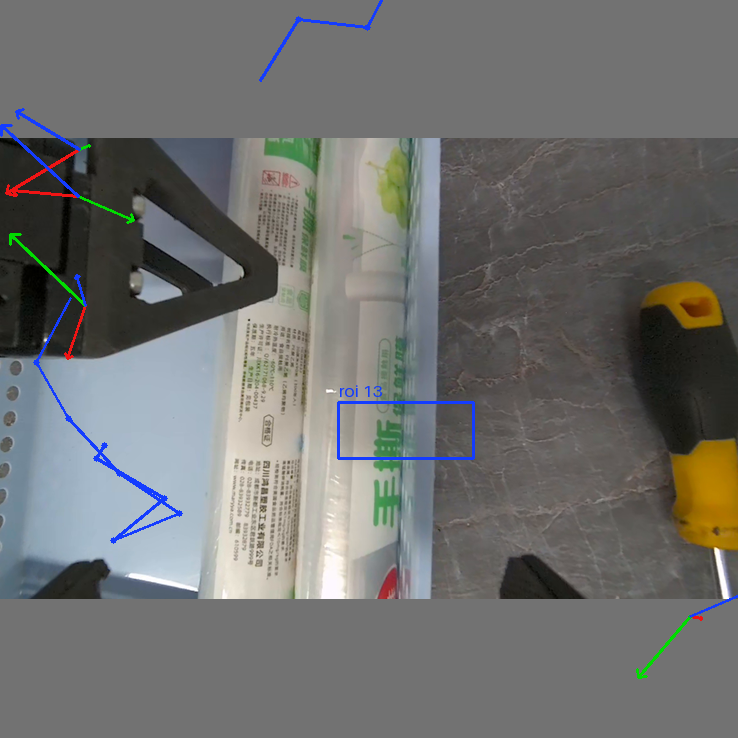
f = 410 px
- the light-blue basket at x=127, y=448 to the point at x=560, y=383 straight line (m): 0.25
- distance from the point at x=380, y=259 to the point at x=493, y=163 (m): 0.10
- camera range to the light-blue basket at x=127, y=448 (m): 0.24
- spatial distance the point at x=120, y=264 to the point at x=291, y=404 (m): 0.11
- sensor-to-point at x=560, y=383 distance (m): 0.23
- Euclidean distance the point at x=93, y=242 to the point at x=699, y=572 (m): 0.28
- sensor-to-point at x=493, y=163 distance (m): 0.25
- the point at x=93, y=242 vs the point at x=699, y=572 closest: point at x=93, y=242
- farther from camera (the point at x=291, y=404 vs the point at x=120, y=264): point at x=291, y=404
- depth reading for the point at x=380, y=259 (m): 0.20
